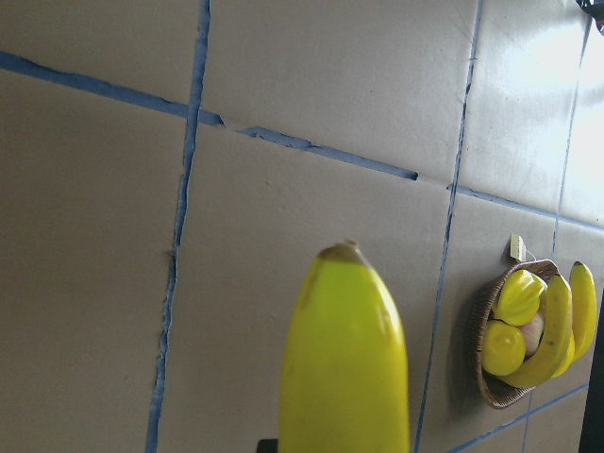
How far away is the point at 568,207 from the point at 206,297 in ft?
2.731

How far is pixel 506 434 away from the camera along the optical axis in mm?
811

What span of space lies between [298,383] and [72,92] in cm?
26.1

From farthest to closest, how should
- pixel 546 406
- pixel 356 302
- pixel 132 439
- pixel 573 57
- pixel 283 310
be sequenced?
pixel 546 406, pixel 573 57, pixel 283 310, pixel 132 439, pixel 356 302

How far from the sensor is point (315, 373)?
10.9 cm

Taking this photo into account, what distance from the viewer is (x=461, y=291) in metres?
0.644

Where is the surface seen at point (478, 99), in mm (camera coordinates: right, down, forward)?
(250, -184, 622)

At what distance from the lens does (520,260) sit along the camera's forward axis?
74.5cm

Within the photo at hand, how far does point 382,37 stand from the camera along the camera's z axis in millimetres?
475

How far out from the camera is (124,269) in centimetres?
31.9

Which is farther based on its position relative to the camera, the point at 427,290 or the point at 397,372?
the point at 427,290

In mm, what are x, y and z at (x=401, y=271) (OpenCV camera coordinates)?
(123, 52, 543)

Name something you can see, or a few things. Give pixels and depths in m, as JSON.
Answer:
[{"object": "bright-yellow curved banana", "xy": [344, 369], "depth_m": 0.107}]

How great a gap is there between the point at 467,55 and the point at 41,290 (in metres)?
0.566

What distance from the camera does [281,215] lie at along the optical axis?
409 millimetres

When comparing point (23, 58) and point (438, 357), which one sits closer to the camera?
point (23, 58)

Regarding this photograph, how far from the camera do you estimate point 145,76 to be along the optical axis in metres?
0.314

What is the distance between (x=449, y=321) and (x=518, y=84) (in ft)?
1.289
